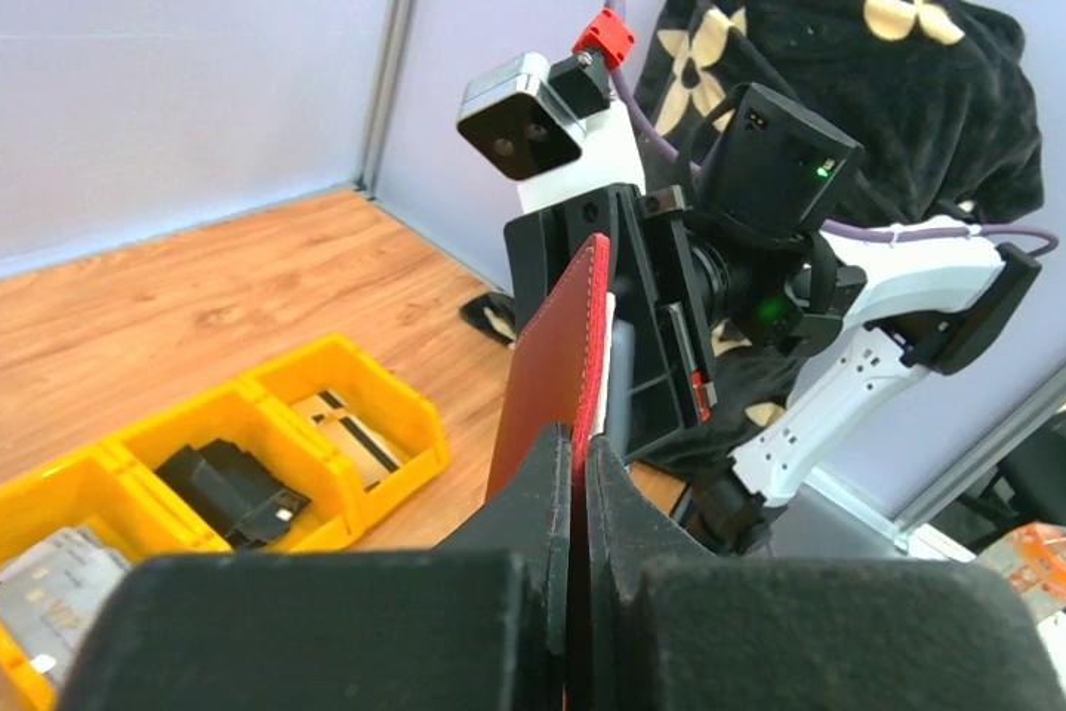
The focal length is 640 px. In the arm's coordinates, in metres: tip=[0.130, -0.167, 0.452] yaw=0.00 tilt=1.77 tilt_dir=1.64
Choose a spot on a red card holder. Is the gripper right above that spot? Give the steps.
Red card holder: at (558, 348)
Spot straight below the gripper: (582, 441)
Error right in the picture ~ -0.009 m
Error up in the picture ~ 0.025 m
Picture right, in the arm's axes = (cos(yaw), sin(yaw)) = (cos(0.00), sin(0.00)) = (1.000, 0.000)
Picture up, in the arm's axes = (-sin(yaw), cos(yaw)) = (0.000, 1.000)
Move = error right * picture right + error up * picture up = -0.009 * (1.000, 0.000) + 0.025 * (0.000, 1.000) = (-0.009, 0.025) m
Target = tip + move = (0.130, -0.167) + (-0.009, 0.025) = (0.121, -0.142) m
Length of the move = sqrt((-0.009)**2 + 0.025**2) = 0.027 m
Lined up (within 0.02 m)? 0.027 >= 0.02, so no
